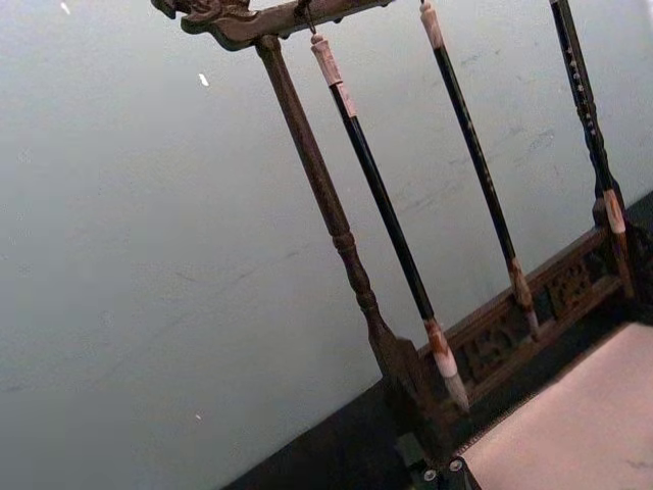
Q: What is the Euclidean distance between the spot at pixel 20,337 and the spot at pixel 449,15? Report lengths in millimeters.
A: 490
Q: I'm checking: the spot at pixel 449,15 further than 700mm from the camera?
A: No.
Q: Find the distance between the spot at pixel 68,387 and the spot at pixel 51,266. Report lengths in millimeters.
A: 107
